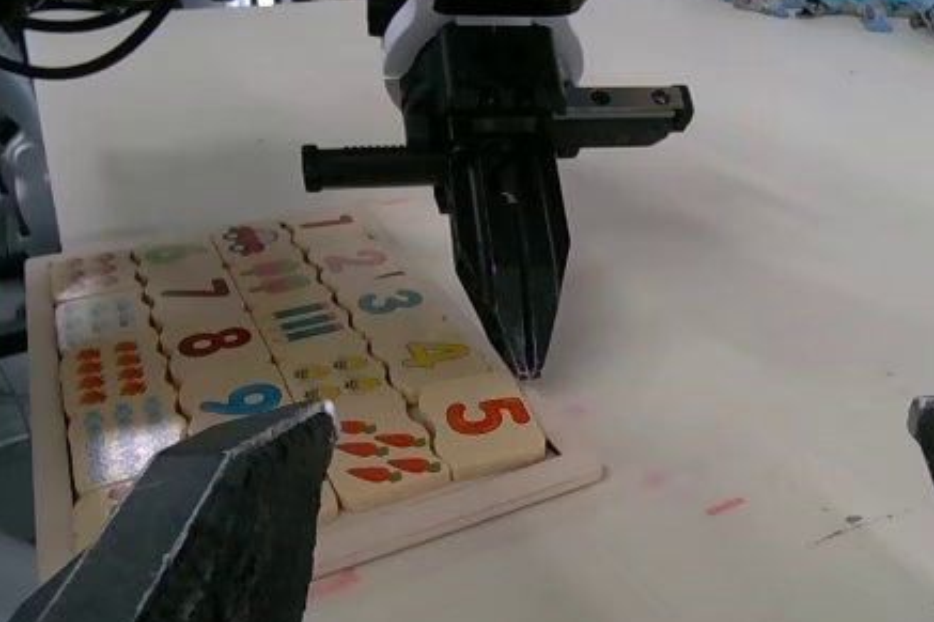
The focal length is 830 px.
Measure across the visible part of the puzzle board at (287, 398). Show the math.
Physical size ≈ 13.1 cm
Edge pixels: (33, 440), (502, 364)
Size in pixels = √((502 - 33)² + (440 - 364)²) = 475 px
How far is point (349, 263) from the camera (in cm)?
30.5
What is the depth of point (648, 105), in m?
0.262
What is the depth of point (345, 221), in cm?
34.0
